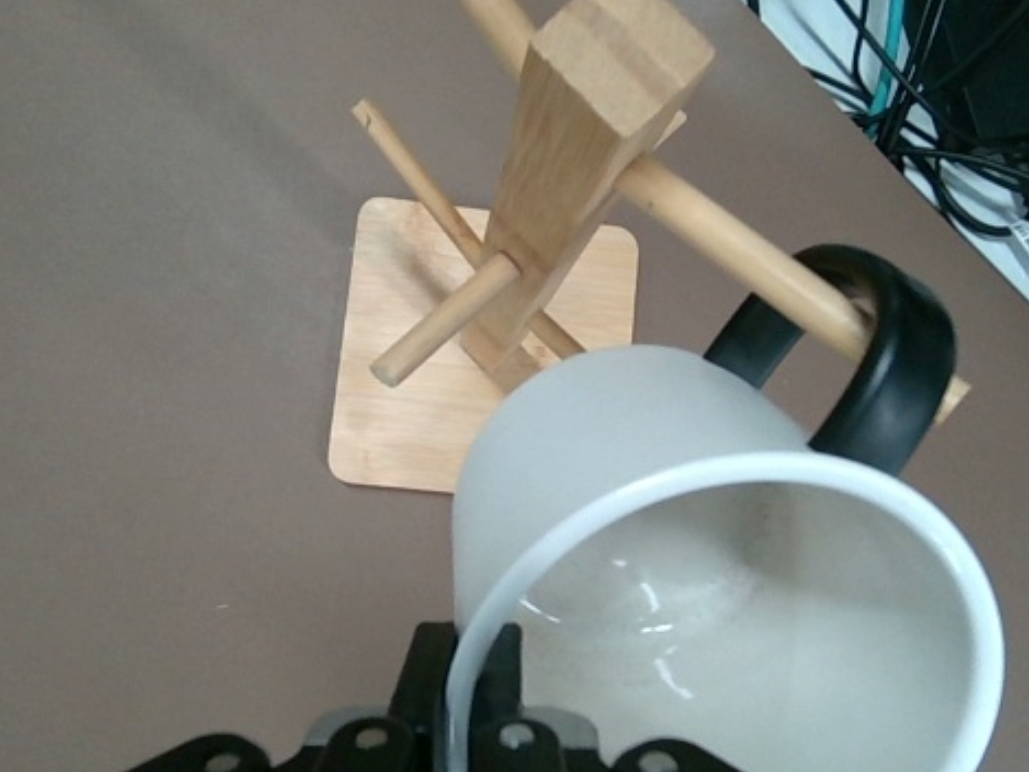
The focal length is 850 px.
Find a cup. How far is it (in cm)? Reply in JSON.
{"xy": [738, 591], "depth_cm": 21.7}
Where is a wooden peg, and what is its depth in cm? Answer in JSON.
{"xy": [615, 64], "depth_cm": 14.9}
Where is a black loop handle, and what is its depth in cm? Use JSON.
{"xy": [878, 422], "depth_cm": 13.9}
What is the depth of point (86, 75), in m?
0.477
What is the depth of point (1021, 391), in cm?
51.2
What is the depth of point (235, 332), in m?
0.468
